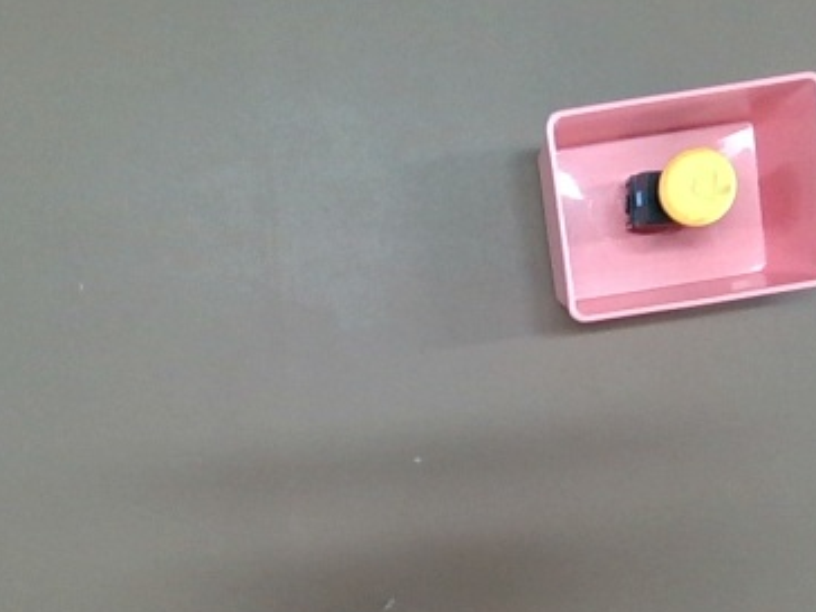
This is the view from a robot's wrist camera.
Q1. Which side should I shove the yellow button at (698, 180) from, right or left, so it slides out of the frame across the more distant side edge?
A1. Right.

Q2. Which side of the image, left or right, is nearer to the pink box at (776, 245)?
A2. Right.

